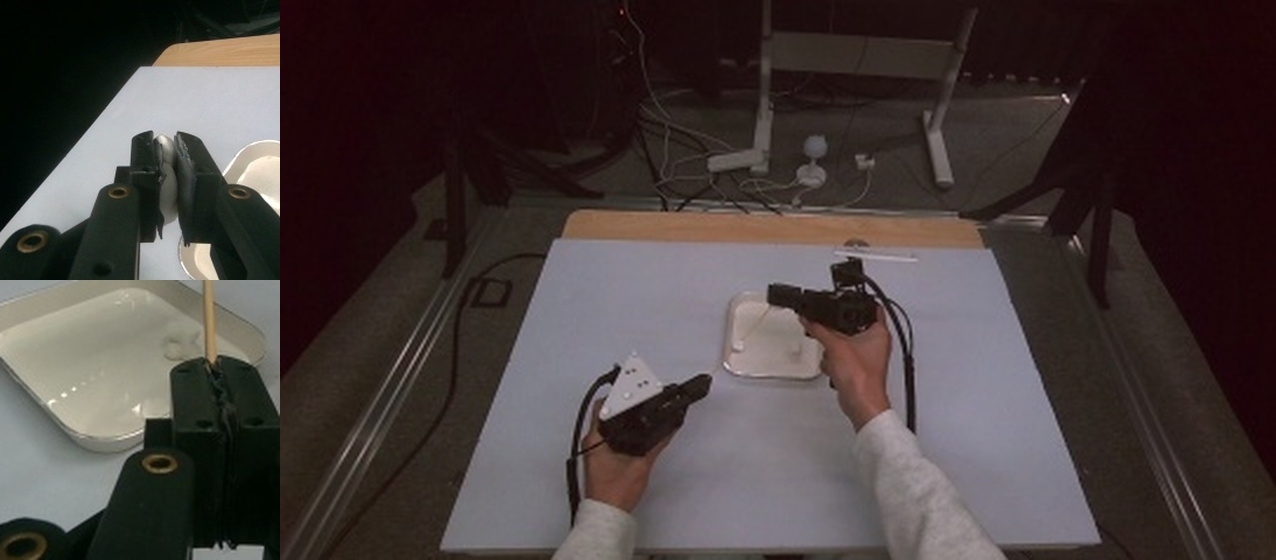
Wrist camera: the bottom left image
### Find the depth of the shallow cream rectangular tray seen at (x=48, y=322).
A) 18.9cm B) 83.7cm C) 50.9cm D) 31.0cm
D)

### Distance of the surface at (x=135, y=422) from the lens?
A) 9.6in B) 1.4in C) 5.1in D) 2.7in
A)

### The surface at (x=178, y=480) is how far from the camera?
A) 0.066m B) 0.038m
A)

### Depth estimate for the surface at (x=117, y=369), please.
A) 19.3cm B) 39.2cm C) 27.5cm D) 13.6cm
C)

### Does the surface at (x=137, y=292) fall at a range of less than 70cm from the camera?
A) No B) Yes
B)

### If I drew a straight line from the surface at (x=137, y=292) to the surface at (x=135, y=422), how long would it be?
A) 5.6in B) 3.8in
A)

